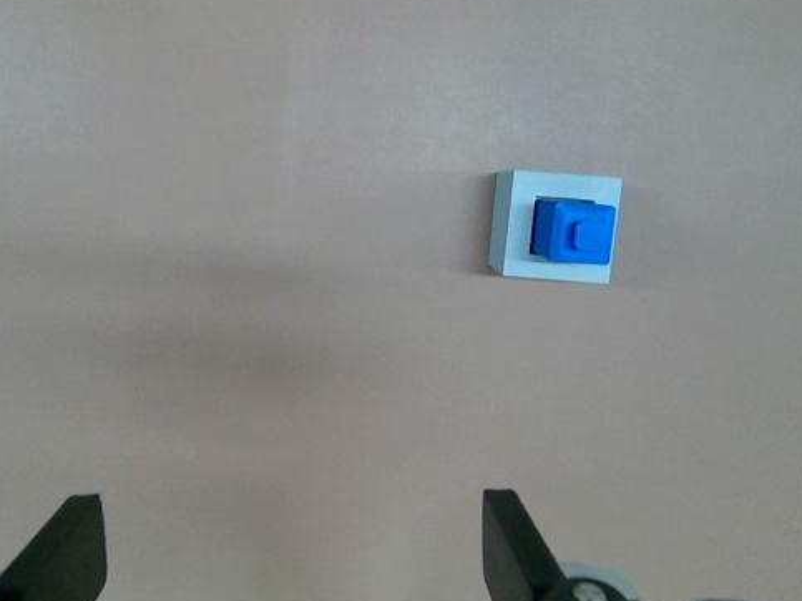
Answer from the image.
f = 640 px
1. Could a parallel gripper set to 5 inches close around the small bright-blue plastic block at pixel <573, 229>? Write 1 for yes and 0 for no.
1
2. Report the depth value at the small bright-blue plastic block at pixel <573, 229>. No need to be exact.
~20 inches
